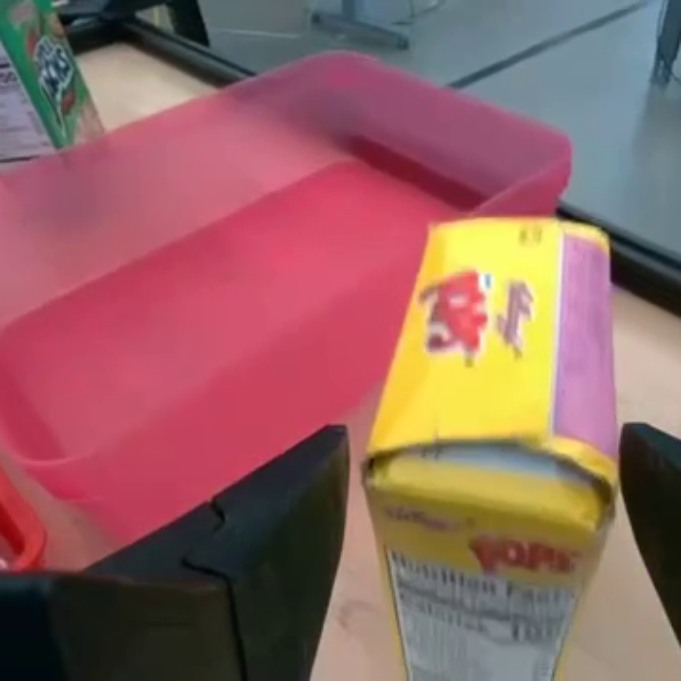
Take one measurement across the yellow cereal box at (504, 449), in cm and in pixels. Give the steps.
Real span ≈ 3.9 cm
Opposite edges: (367, 449), (615, 449)
Span in pixels = 615 − 367 = 248 px
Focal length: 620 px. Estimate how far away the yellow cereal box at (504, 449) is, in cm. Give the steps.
Depth = focal length × real span ÷ span in pixels = 620 × 3.9 ÷ 248 = 9.8 cm
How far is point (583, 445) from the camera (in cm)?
9.2
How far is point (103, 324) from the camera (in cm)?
30.2
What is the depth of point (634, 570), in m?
0.205
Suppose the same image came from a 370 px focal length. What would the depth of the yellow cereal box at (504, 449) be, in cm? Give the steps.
Depth = focal length × real span ÷ span in pixels = 370 × 3.9 ÷ 248 = 5.8 cm
